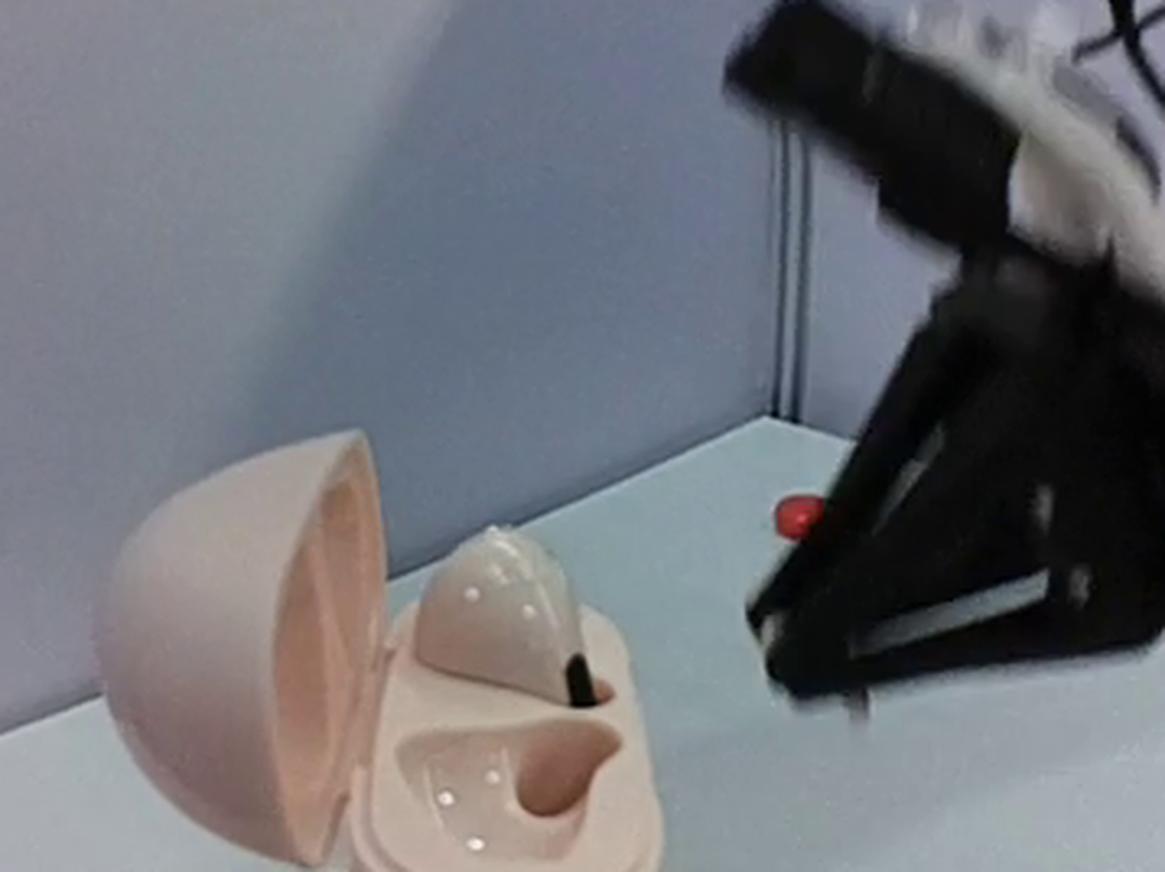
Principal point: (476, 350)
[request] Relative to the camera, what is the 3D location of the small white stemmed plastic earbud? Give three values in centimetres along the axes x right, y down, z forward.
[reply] (0.1, 2.1, 8.1)
